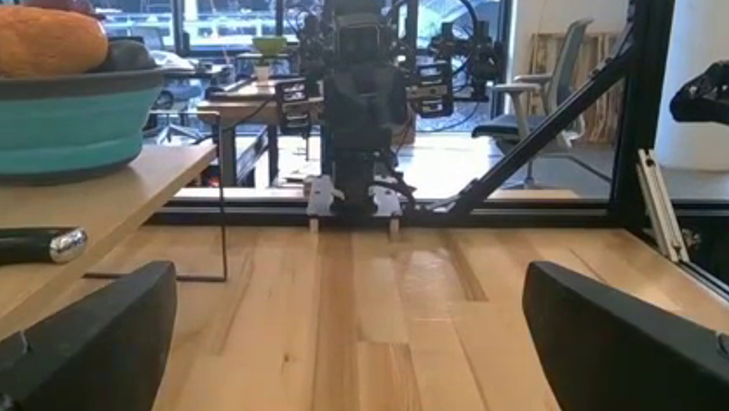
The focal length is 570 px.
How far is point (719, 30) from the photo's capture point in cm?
363.8

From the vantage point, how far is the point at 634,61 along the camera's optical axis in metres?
0.717

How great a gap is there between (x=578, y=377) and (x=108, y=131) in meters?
0.386

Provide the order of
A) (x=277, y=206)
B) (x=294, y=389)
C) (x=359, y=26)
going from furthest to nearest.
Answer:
1. (x=277, y=206)
2. (x=359, y=26)
3. (x=294, y=389)

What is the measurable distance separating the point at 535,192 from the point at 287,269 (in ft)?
1.347

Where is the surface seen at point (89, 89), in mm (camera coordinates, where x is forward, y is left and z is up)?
(364, 187, 79)

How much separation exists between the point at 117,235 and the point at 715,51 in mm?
4170

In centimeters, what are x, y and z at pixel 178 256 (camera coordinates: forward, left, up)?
(65.0, 22.0, -6.1)

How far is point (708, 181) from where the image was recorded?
3613 millimetres

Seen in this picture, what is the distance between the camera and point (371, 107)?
1.864 ft

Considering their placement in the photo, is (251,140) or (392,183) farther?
(251,140)

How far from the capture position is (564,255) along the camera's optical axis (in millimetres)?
690

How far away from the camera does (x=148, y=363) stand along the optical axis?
0.089m

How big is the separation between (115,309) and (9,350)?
0.63 inches

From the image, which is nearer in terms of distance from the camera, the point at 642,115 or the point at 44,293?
the point at 44,293

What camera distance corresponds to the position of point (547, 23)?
381.8 centimetres

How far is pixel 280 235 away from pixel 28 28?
42.1cm

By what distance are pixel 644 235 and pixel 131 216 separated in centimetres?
65.1

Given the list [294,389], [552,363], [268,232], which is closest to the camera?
[552,363]

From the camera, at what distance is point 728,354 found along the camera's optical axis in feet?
0.242

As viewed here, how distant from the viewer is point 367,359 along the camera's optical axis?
1.512 ft

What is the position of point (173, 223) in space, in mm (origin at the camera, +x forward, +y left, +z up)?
(756, 264, -25)
